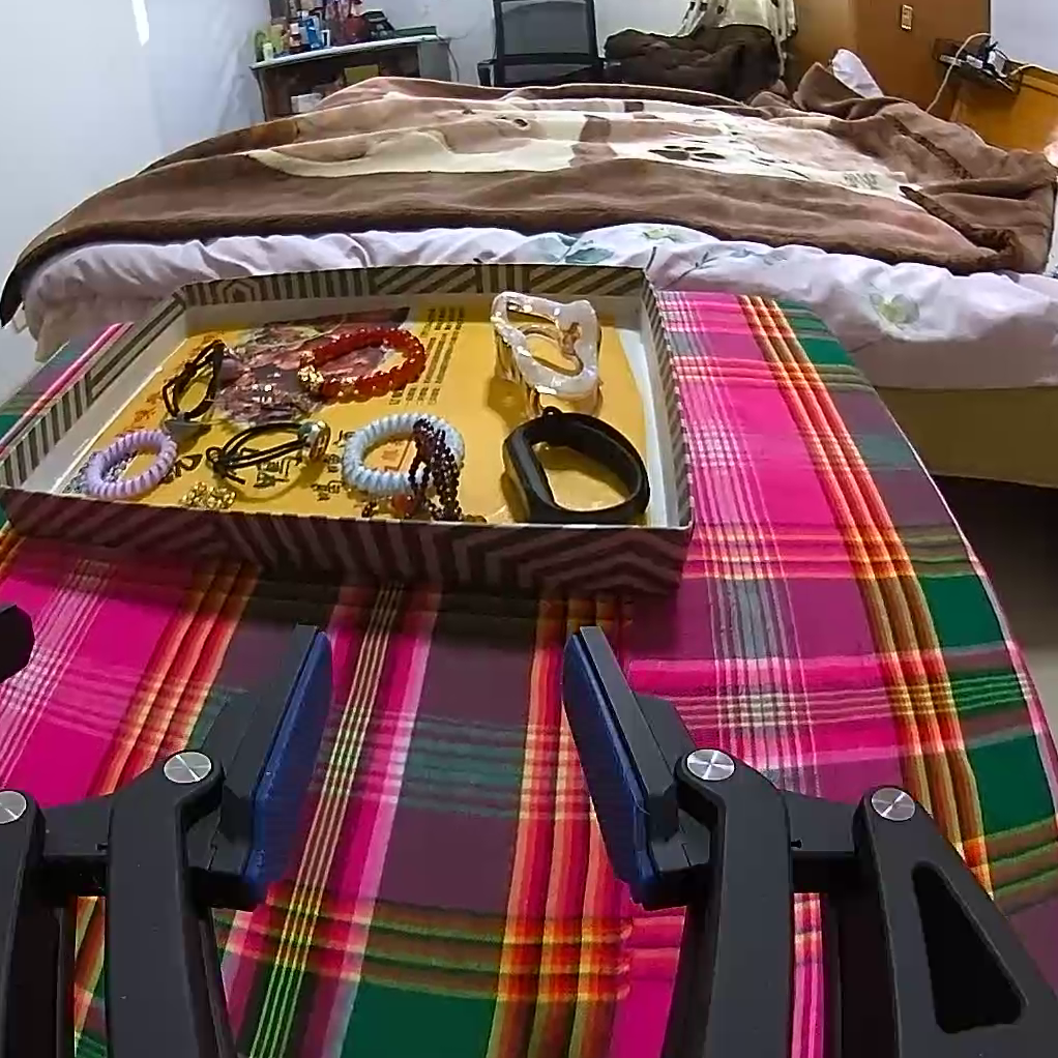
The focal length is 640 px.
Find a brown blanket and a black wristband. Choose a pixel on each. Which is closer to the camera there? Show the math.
Brown blanket: at (835, 170), depth ~ 99.0 cm
Black wristband: at (577, 432), depth ~ 27.6 cm
Comparison: 27.6 < 99.0
Answer: black wristband
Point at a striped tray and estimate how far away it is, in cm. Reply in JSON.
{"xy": [536, 558], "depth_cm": 21.8}
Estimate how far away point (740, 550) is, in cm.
23.5
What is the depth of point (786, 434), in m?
0.29
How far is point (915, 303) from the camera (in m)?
0.54
